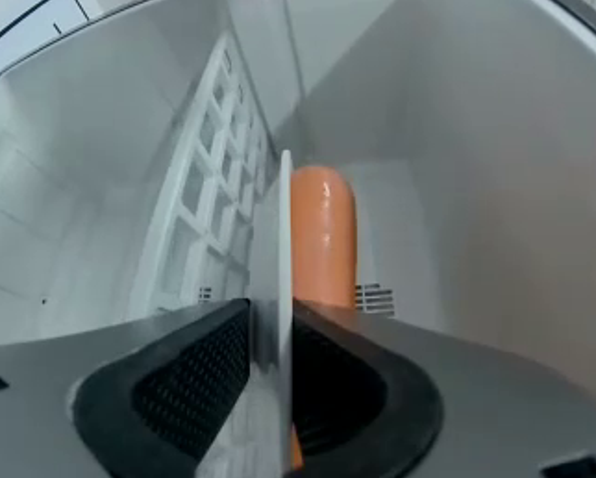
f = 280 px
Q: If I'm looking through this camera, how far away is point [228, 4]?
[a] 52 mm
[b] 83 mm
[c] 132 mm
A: [c] 132 mm
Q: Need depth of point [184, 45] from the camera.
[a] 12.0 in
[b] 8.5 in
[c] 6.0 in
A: [c] 6.0 in
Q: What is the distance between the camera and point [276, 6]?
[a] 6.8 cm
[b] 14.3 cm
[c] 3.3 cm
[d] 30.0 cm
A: [b] 14.3 cm
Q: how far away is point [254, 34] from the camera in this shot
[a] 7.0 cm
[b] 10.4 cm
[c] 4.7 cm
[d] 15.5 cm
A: [d] 15.5 cm
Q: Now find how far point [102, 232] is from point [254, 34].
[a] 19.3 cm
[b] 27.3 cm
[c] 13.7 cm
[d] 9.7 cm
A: [b] 27.3 cm
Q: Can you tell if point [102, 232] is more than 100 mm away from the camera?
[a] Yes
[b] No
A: [a] Yes
